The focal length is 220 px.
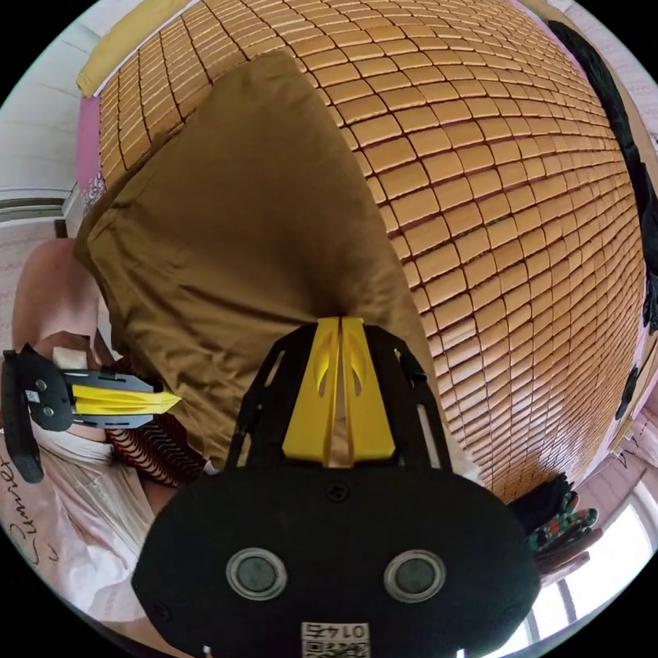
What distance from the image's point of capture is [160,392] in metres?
0.20

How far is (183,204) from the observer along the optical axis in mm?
145

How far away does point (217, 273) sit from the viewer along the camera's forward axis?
0.17 m

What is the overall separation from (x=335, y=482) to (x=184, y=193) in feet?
0.70

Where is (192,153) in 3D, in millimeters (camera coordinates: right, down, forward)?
(-113, -140, 124)

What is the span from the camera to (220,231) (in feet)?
0.51

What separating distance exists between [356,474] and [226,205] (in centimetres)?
18.8

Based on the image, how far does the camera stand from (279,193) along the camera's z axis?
140mm

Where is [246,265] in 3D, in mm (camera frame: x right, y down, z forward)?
(-67, -51, 166)

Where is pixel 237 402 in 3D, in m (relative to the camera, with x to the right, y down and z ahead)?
(-0.100, 0.080, 0.223)

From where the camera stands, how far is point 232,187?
0.14 m

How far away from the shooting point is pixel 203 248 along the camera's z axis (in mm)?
162

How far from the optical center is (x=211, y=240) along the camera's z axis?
160 millimetres

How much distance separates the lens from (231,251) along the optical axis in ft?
0.53
